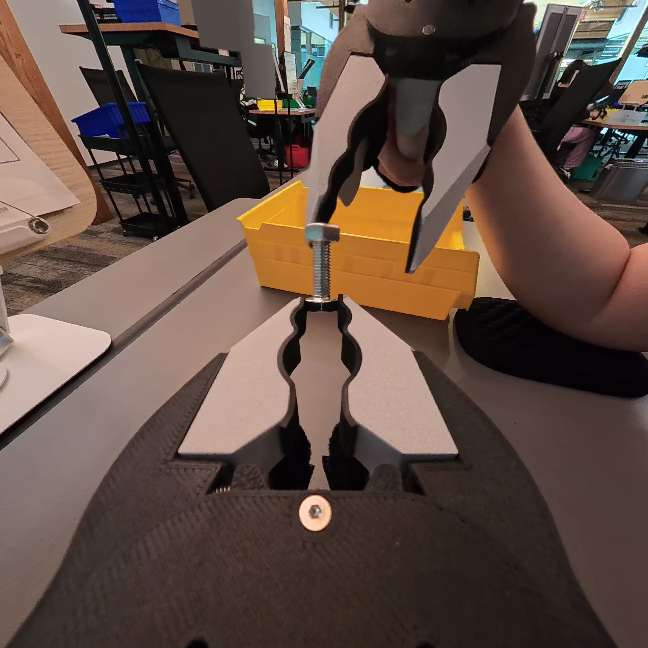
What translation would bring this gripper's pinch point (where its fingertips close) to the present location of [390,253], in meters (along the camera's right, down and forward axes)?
(0.075, -0.064, 0.152)

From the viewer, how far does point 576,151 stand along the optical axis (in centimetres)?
347.2

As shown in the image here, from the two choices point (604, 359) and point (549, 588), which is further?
point (604, 359)

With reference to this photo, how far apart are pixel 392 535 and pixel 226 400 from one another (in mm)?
52

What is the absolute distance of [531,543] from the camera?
0.162 ft

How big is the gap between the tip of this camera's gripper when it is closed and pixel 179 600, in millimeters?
127

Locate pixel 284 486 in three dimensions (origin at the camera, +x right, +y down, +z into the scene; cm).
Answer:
(-3.0, 12.0, 20.1)

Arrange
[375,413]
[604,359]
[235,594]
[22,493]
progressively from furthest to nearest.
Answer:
1. [604,359]
2. [22,493]
3. [375,413]
4. [235,594]

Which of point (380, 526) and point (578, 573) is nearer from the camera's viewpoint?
point (380, 526)

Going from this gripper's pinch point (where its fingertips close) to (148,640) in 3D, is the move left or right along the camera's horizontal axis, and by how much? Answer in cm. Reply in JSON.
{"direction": "left", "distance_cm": 2.4}

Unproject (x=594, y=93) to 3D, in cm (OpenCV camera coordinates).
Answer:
(141.4, -120.4, 142.1)

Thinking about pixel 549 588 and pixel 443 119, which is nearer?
pixel 549 588

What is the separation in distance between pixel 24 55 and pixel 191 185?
4.991 ft

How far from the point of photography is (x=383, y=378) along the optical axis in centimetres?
8.4

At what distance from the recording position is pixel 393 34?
13.5 cm

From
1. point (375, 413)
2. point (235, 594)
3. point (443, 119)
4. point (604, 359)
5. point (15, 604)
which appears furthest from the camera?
point (604, 359)

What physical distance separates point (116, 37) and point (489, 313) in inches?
103.40

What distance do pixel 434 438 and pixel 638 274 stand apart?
0.324 metres

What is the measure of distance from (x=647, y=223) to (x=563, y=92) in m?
1.636

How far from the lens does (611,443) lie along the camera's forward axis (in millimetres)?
230

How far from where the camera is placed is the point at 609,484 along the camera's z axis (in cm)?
20.6

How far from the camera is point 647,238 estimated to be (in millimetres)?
2341

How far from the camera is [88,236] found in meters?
2.248

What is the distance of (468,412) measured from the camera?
0.240 feet

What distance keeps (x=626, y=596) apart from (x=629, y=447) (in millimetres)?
120

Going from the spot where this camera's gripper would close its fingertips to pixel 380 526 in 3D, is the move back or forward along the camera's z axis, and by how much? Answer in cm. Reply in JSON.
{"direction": "back", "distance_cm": 10.4}

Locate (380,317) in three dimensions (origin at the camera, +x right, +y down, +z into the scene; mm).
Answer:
(75, -9, 358)
